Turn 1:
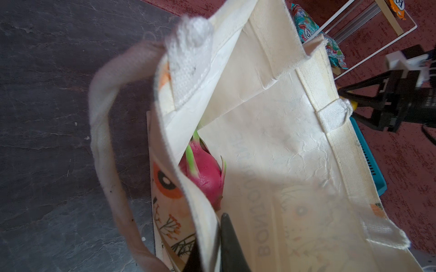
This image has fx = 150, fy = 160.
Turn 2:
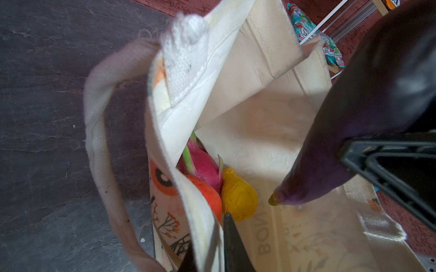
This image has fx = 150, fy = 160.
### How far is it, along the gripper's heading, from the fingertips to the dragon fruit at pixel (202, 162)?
About 14.1 centimeters

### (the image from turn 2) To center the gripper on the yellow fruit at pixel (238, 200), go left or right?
Right

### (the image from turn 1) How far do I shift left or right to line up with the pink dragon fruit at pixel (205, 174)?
1.5 centimeters to the left

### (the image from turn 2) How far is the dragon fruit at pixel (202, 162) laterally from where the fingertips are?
1.9 centimeters to the left

